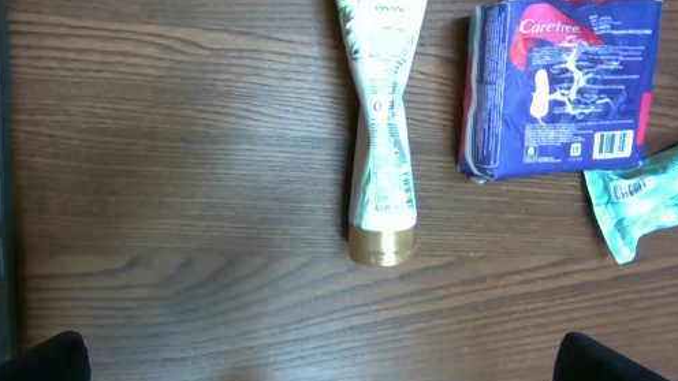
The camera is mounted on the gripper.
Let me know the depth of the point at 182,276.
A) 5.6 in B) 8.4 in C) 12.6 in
C)
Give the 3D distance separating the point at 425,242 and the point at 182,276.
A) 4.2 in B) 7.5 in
B)
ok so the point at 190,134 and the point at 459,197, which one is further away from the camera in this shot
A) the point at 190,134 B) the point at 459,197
B)
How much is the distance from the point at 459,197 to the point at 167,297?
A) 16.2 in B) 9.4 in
B)
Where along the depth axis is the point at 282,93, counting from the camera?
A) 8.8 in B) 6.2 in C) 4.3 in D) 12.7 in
D)
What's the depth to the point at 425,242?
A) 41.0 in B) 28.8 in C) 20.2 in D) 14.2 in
D)
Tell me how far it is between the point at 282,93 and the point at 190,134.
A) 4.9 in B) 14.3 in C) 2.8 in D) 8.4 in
C)
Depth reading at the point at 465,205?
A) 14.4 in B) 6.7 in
A)
